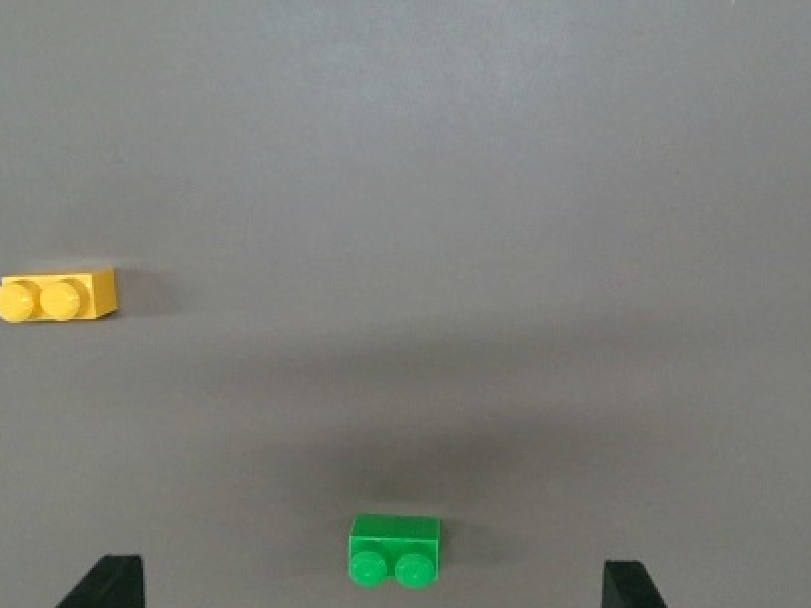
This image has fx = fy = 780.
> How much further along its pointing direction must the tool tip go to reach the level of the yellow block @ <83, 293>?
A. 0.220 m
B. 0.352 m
B
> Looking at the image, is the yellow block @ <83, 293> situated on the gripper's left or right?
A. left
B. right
A
